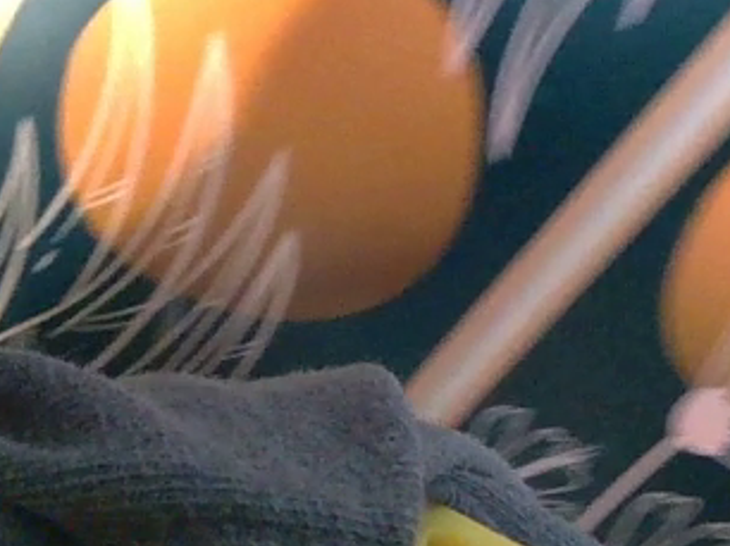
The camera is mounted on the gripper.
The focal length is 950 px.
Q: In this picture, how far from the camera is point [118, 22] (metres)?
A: around 0.474 m
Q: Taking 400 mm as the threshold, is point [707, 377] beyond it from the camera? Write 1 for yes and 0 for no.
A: 1
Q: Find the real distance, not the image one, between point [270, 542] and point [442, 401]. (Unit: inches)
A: around 21.5 in
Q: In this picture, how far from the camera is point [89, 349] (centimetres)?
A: around 57.5 cm
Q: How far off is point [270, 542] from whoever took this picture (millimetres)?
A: around 70 mm
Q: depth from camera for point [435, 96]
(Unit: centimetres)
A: around 50.3 cm
